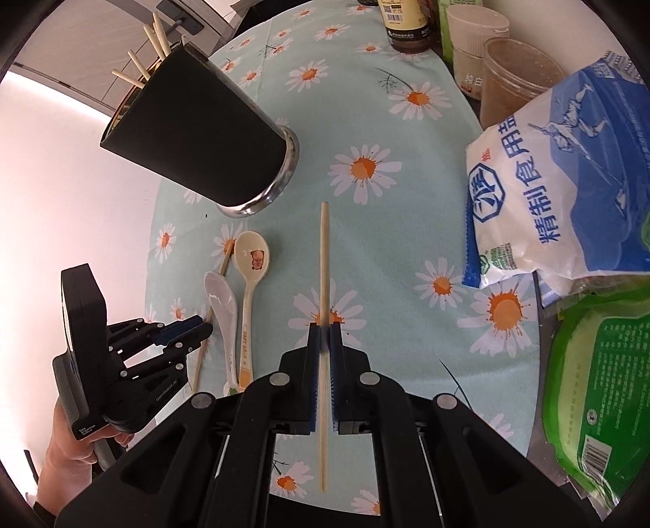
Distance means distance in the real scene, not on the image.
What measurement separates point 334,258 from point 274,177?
0.101m

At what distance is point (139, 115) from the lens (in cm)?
10.3

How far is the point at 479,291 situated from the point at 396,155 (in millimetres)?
128

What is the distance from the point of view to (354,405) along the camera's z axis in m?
0.070

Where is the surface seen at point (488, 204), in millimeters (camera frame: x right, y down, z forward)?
(104, -40, 128)

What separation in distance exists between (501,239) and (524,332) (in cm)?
7.1

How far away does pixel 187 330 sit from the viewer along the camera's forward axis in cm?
22.4

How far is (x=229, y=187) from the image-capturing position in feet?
0.684

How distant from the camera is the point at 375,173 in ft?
0.641

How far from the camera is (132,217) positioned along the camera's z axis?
1.166 meters

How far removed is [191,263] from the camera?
274 millimetres

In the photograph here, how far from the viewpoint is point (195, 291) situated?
264 millimetres

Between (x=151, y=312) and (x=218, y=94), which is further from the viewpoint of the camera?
(x=151, y=312)

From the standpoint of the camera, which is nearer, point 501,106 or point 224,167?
point 501,106

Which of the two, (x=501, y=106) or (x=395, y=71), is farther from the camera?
(x=395, y=71)

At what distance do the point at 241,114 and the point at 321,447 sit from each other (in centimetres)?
28.2

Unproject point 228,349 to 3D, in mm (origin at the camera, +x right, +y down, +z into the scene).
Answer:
(-90, 78, 220)

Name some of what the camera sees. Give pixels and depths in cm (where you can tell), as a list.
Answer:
- wooden chopstick (323, 260)
- bottle (406, 24)
- blue-white salt bag (569, 178)
- green packet (601, 385)
- black utensil cup (195, 134): 14.3 cm
